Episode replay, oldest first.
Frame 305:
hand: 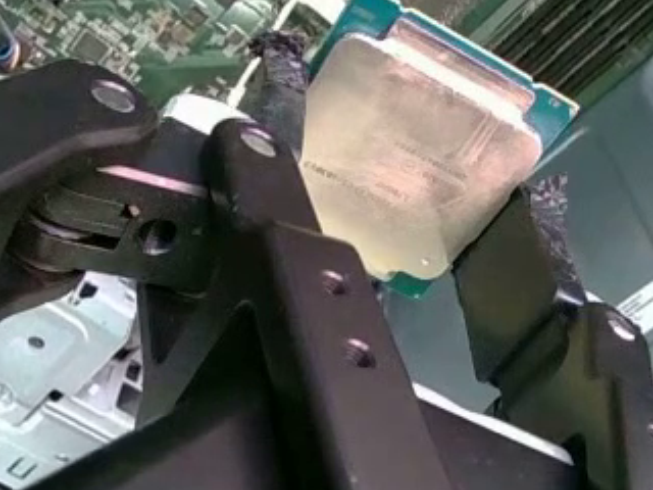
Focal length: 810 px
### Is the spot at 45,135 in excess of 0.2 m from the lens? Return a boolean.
False

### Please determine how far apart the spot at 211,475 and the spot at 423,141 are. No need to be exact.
0.09 m

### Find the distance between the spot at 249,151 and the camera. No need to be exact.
0.11 m

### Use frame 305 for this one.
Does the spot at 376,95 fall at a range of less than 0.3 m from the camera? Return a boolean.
True

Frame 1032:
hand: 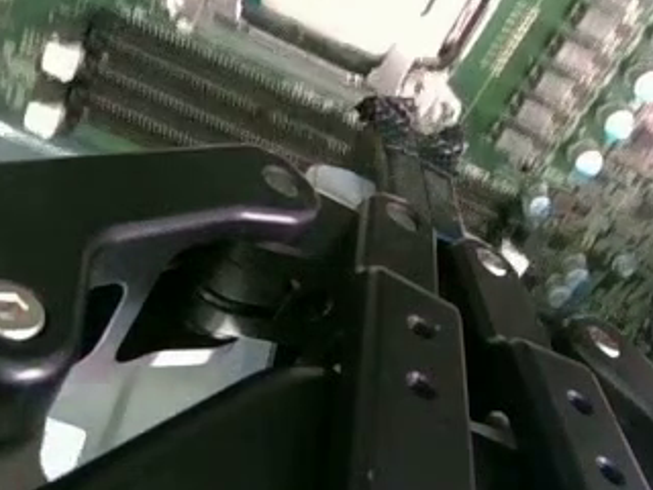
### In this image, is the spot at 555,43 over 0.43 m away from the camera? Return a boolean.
False

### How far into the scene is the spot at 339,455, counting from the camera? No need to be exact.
0.07 m

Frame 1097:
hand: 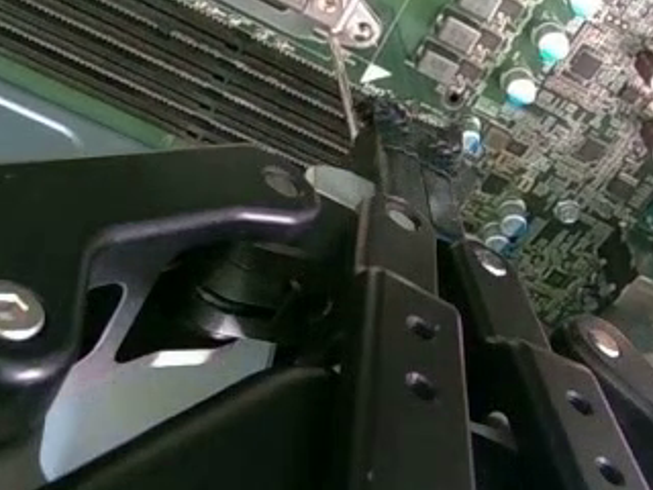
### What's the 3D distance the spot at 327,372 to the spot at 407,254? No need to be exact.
0.03 m

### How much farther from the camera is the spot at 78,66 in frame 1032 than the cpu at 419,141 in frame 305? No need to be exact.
0.08 m

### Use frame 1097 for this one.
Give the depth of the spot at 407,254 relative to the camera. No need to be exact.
0.11 m

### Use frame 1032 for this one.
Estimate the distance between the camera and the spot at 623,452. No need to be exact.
0.09 m

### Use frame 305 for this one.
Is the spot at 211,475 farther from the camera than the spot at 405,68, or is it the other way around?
The spot at 405,68

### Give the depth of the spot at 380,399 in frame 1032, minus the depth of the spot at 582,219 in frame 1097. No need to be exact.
-0.17 m

